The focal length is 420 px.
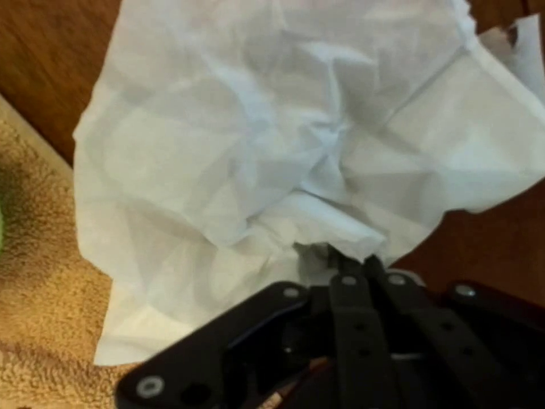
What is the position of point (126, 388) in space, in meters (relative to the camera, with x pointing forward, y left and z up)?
(0.084, 0.029, -0.037)

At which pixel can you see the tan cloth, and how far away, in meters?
(44, 267), 0.159 meters

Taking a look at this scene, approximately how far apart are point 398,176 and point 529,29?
61mm

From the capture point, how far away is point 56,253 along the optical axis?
15.7 centimetres

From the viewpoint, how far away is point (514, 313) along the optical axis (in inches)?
4.27

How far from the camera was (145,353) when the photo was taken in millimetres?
161

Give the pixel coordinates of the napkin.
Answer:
(251, 153)

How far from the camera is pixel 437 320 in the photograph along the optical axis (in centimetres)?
9.9

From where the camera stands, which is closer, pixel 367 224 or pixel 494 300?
pixel 494 300

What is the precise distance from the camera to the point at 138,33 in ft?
0.408

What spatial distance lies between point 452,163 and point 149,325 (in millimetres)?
121

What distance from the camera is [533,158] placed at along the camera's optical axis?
0.128m

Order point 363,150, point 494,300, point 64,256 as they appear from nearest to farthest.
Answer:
point 494,300, point 363,150, point 64,256

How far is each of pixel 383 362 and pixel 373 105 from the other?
0.079 m

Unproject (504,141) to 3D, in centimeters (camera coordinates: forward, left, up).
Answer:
(12.9, -7.2, 1.9)

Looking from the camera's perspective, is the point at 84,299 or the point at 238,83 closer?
the point at 238,83

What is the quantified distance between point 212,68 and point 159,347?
0.342 ft

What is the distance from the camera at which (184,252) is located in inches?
5.83

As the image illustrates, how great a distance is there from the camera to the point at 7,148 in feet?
0.457
